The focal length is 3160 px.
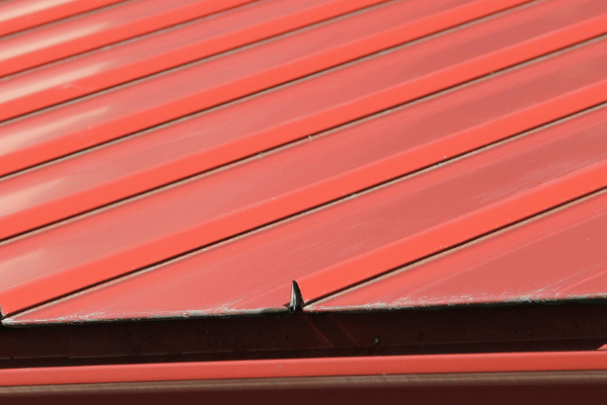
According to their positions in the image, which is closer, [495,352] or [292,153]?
[495,352]

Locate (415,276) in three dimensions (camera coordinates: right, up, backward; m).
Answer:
(0.16, -0.10, -4.49)

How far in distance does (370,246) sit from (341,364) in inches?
24.1

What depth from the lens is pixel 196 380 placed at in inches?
173

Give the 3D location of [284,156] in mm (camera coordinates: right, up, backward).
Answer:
(-36, 88, -6035)

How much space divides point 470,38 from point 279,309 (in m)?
2.88

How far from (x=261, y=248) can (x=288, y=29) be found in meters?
2.77

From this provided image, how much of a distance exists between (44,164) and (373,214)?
142cm

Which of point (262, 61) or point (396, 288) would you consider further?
point (262, 61)

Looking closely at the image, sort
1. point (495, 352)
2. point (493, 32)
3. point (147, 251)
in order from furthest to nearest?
point (493, 32) > point (147, 251) > point (495, 352)

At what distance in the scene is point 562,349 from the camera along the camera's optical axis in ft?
13.3

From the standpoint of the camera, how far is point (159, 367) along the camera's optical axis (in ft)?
14.6

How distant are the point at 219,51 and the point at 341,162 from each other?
6.08 feet

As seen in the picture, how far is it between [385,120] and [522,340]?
218 cm

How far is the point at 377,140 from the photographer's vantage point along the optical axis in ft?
19.7

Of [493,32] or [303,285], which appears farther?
[493,32]

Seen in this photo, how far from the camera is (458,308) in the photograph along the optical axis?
4.19 meters

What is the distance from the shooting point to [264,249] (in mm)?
5069

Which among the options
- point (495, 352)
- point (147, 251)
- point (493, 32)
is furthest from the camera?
point (493, 32)

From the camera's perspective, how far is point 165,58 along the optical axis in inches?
298

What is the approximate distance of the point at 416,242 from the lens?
15.4ft

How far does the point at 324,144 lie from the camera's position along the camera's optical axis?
6.09 m

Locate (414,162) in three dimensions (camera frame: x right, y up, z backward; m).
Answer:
(0.20, 0.07, -5.62)
